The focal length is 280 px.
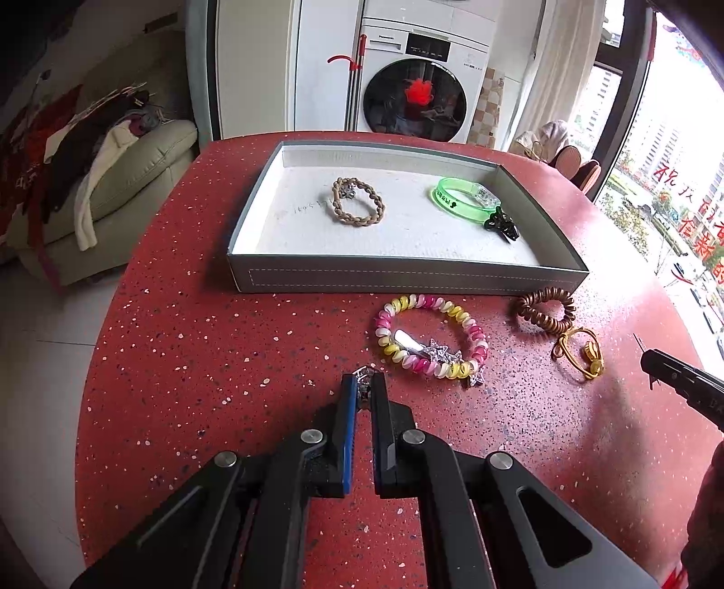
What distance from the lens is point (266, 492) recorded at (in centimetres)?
5.6

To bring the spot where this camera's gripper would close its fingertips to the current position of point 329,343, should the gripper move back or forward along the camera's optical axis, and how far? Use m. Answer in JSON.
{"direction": "forward", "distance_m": 0.036}

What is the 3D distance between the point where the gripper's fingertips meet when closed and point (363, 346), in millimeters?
39

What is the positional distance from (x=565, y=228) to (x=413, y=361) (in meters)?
0.341

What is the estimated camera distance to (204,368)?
147mm

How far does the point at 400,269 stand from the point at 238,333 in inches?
4.35

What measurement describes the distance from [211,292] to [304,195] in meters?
0.139

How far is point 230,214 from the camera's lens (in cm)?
24.2

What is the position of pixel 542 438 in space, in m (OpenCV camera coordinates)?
(0.113, 0.082, 0.137)

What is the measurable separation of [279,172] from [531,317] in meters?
0.291

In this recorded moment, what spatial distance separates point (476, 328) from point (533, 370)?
0.055m

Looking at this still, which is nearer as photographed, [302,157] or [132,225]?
[302,157]

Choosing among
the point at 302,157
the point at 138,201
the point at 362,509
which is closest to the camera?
the point at 362,509

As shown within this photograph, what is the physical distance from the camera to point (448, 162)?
315 millimetres

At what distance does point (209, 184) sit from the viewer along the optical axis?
0.280m

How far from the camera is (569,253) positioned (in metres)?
0.217

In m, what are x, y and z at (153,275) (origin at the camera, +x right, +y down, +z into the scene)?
(-0.180, -0.029, 0.186)

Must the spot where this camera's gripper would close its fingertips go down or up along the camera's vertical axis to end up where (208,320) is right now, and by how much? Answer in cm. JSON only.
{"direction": "up", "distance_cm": 2.8}

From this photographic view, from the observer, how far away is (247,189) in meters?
0.273

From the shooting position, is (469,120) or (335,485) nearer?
(335,485)

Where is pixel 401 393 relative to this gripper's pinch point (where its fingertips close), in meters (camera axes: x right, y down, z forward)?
(0.021, 0.012, 0.021)

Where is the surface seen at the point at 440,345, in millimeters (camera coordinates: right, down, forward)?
(49, 22, 173)

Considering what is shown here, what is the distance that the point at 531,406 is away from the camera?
0.151m

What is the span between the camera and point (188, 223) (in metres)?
0.230

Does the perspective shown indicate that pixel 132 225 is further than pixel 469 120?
No

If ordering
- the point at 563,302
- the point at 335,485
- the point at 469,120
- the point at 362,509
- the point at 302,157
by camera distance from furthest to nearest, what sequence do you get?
1. the point at 469,120
2. the point at 302,157
3. the point at 563,302
4. the point at 362,509
5. the point at 335,485

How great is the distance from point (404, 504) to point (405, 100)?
1.388 meters
